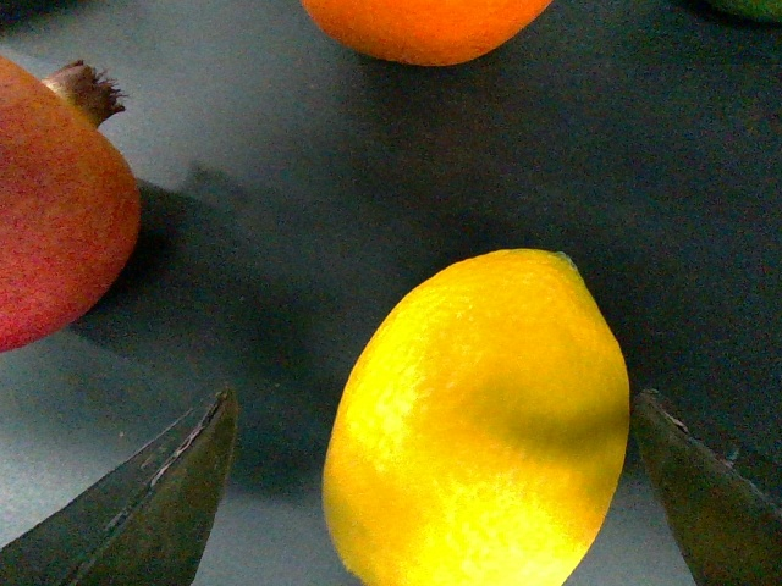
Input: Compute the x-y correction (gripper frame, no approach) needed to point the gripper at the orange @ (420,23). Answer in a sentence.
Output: The in-plane displacement from the gripper axis to the orange @ (420,23) amounts to 0.1 cm to the left and 6.9 cm up.
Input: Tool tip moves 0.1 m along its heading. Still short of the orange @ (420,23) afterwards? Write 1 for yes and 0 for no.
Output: 0
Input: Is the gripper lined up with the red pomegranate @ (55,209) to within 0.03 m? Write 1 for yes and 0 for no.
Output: 0
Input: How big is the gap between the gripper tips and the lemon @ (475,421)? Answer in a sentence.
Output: The gap from the gripper tips to the lemon @ (475,421) is around 2.1 cm.
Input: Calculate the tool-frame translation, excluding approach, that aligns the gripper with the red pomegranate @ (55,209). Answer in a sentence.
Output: The sideways and vertical offset from the gripper's axis to the red pomegranate @ (55,209) is 7.3 cm to the left and 3.8 cm up.
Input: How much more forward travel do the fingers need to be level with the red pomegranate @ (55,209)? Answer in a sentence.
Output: The gripper's remaining advance to be level with the red pomegranate @ (55,209) is 1.4 cm.
